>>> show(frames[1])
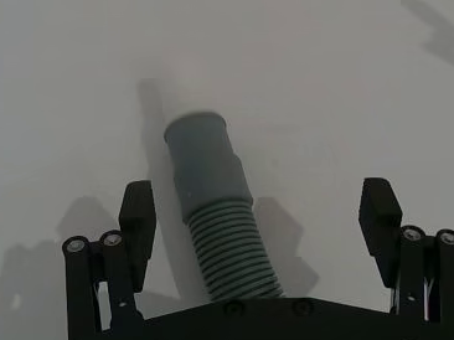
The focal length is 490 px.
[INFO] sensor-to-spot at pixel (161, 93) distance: 20.1 cm
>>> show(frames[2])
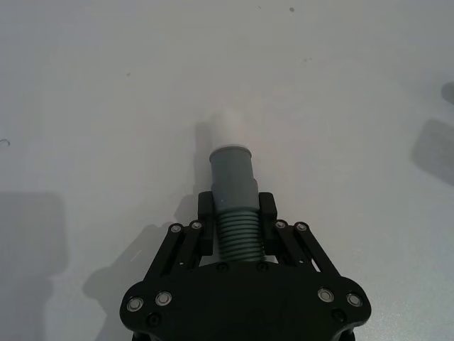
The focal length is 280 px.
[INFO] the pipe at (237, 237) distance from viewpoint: 14.3 cm
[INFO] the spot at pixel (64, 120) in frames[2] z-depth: 17.2 cm
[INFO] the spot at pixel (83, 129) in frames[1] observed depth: 18.7 cm
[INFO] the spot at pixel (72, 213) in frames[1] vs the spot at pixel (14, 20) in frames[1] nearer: the spot at pixel (72, 213) in frames[1]
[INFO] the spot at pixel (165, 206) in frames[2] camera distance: 16.4 cm
